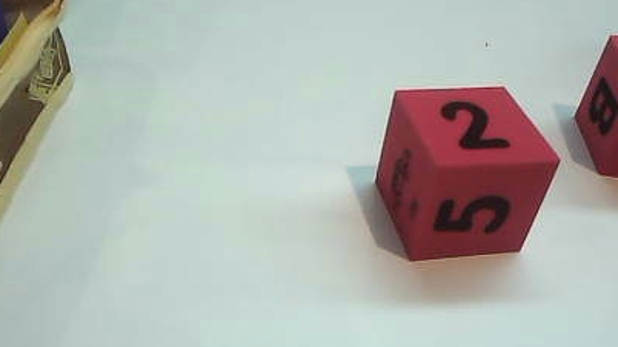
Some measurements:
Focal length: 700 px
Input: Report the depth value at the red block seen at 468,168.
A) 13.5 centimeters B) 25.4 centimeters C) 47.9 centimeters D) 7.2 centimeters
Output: B
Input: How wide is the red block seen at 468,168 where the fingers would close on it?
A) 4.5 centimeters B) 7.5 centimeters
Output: B
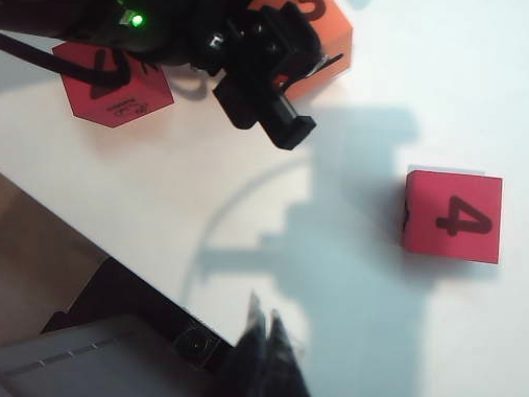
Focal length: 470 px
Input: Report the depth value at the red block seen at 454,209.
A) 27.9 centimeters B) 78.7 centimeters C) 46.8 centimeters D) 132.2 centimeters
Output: A
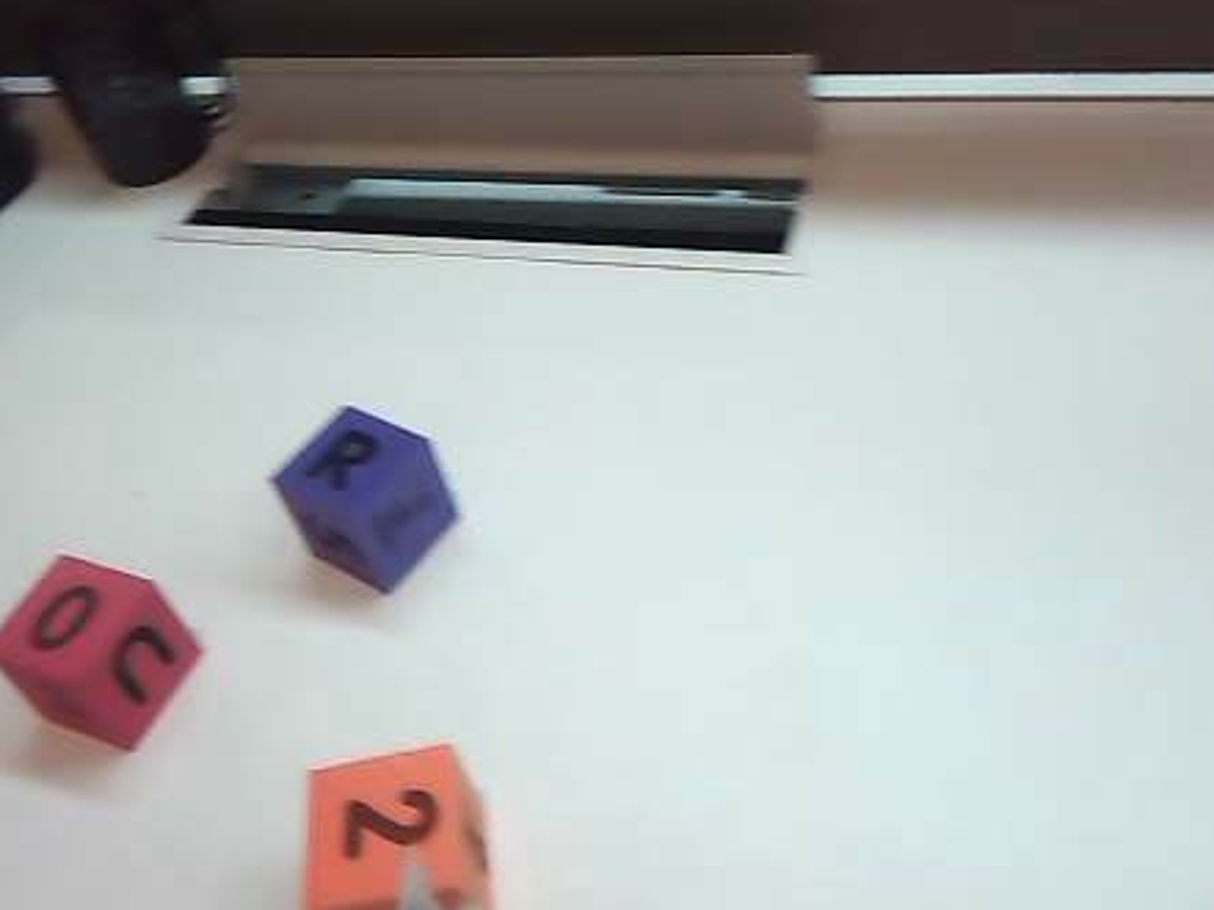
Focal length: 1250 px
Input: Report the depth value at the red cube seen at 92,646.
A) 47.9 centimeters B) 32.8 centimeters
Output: A
